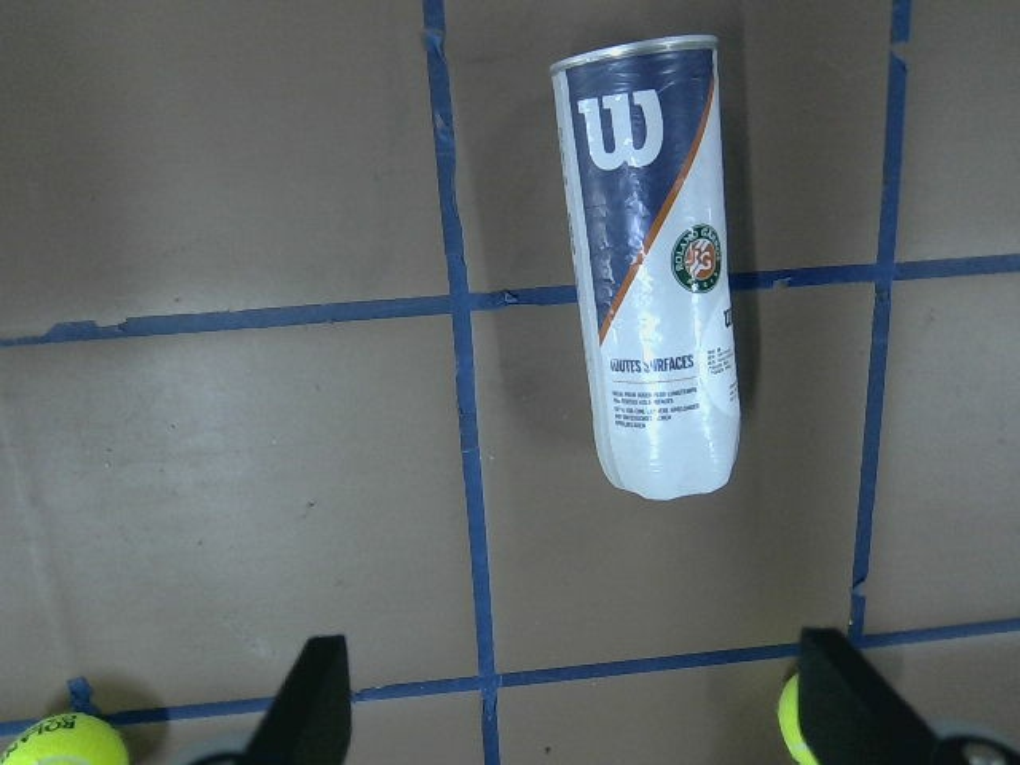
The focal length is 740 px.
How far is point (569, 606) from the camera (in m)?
0.453
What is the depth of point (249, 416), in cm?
40.4
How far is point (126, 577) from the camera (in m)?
0.423
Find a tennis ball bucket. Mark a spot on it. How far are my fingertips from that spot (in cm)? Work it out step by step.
Where the fingertips would meet: pixel (569, 654), depth ≈ 16.0 cm
Tennis ball bucket: pixel (654, 271), depth ≈ 33.2 cm
Ahead = object depth - fingertip depth = 33.2 - 16.0 = 17.2 cm
Right of the fingertips ≈ 5.0 cm
Down from the fingertips ≈ -10.8 cm
Total distance = sqrt(ahead^2 + right^2 + down^2) = sqrt(17.2^2 + 5.0^2 + (-10.8)^2) = 20.9 cm
